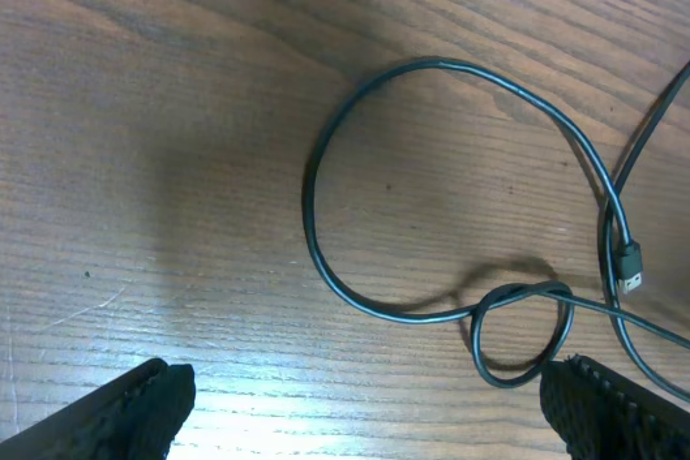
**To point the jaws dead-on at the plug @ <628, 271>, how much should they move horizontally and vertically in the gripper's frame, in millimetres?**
142 millimetres right; 46 millimetres down

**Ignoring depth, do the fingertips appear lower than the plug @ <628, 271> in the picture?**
yes

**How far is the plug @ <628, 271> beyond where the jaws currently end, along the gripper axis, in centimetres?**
roughly 12.6 centimetres

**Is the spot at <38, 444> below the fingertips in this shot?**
yes

